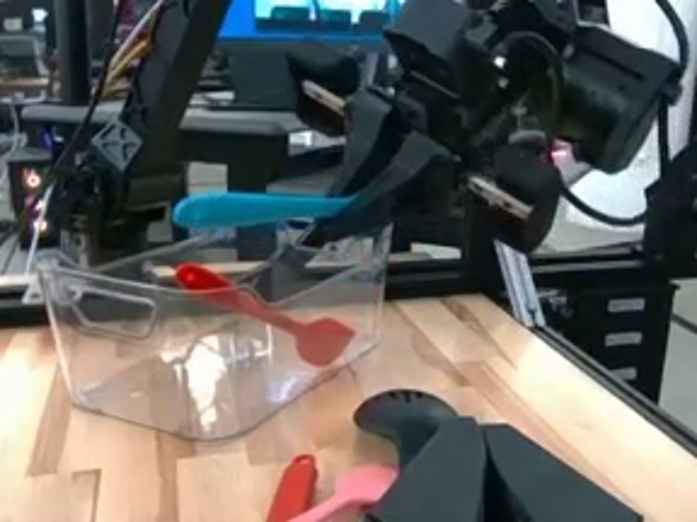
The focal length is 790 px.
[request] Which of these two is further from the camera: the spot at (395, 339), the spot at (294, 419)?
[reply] spot at (395, 339)
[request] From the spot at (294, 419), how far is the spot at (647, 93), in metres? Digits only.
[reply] 0.296
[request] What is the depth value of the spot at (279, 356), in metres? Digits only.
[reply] 0.524
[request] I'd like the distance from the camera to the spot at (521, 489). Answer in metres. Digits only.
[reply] 0.082
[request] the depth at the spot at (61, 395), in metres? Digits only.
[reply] 0.566
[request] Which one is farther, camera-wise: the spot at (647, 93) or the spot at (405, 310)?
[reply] spot at (405, 310)
